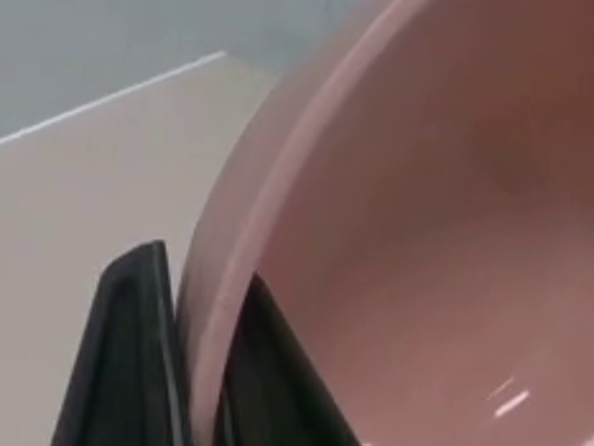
Which is farther away in this picture, the point at (253, 64) or the point at (457, 444)?
The farther one is the point at (253, 64).
the depth at the point at (526, 442) (cm)?
I'd estimate 16.6 centimetres.
Looking at this photo, what's the depth of the point at (207, 24) (cm)?
87.1 centimetres or so.
The point at (166, 121) and the point at (562, 141): which one is nearer to the camera?
The point at (562, 141) sits closer.
Quick sanity check: the point at (195, 330) more than 6 centimetres out from the camera?
yep
How far from the point at (562, 141) is the point at (457, 444) (cm)?
5.6 centimetres
